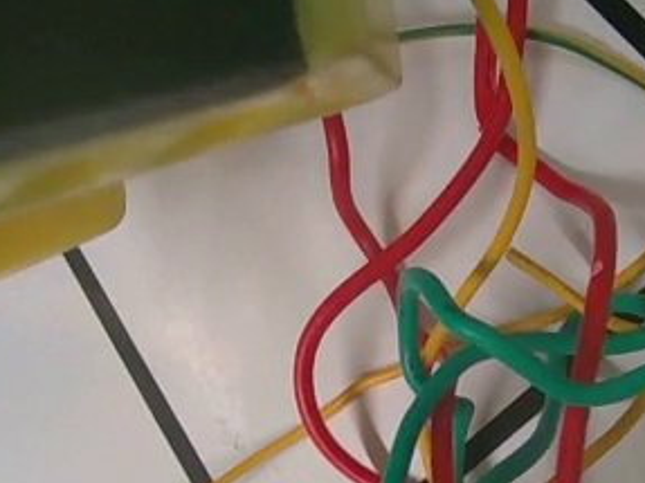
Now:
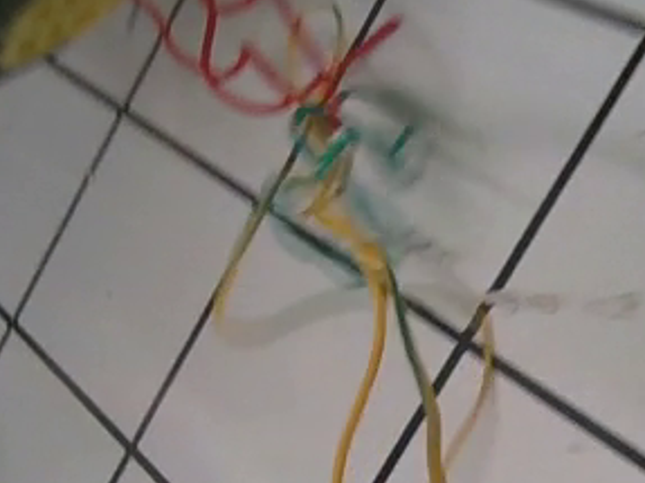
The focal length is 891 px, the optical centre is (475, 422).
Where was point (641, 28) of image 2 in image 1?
out of view
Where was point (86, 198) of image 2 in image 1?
out of view
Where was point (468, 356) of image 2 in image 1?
out of view
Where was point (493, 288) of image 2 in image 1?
out of view
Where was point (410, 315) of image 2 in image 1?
out of view
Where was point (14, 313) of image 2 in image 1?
out of view
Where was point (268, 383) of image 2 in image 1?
out of view
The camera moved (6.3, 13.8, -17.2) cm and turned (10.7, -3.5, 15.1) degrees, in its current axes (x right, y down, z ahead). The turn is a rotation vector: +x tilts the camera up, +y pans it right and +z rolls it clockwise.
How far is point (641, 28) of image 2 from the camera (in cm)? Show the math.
Same point in image 1: out of view, so can't triangulate
Depth ≈ 24.5 cm
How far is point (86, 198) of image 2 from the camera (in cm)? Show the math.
Same point in image 1: out of view, so can't triangulate
Depth ≈ 35.8 cm
